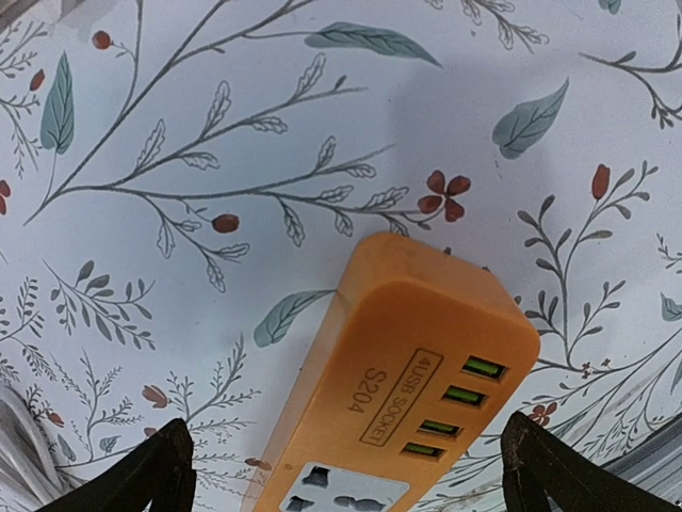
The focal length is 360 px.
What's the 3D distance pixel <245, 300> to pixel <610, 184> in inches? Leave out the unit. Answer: 4.8
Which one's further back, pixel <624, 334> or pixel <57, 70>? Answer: pixel <624, 334>
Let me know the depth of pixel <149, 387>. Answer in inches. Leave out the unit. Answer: 4.8
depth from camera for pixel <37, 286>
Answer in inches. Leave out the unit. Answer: 4.3
